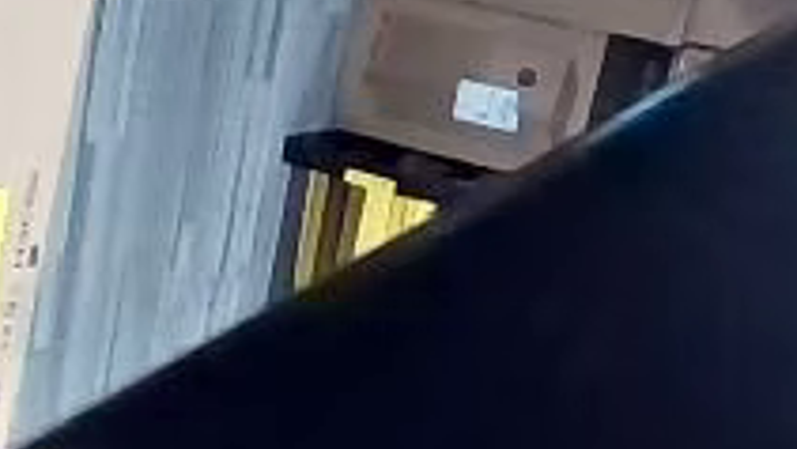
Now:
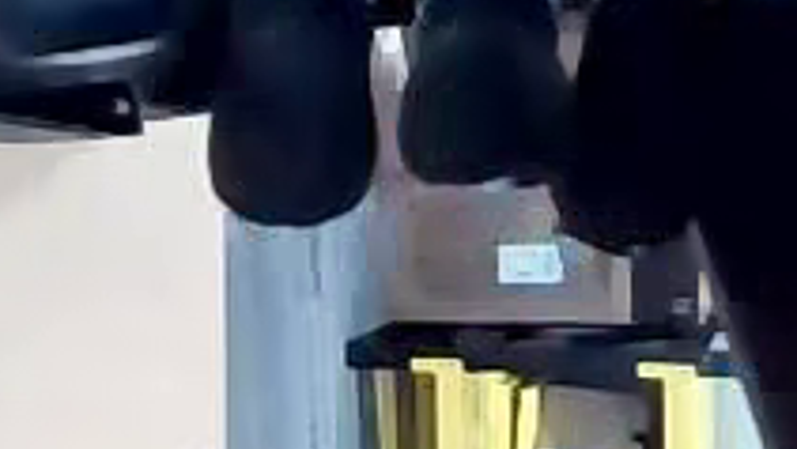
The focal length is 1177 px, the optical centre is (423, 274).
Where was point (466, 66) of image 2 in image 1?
moved
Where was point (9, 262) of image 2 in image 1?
out of view
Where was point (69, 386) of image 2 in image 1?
out of view
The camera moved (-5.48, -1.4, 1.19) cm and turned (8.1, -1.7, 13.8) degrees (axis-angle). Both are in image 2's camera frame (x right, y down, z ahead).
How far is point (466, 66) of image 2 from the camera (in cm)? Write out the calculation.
Same point in image 1: it moved, so can't triangulate
Estimated depth ≈ 9.9 cm
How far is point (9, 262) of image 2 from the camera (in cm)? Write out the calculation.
Same point in image 1: out of view, so can't triangulate
Estimated depth ≈ 33.9 cm
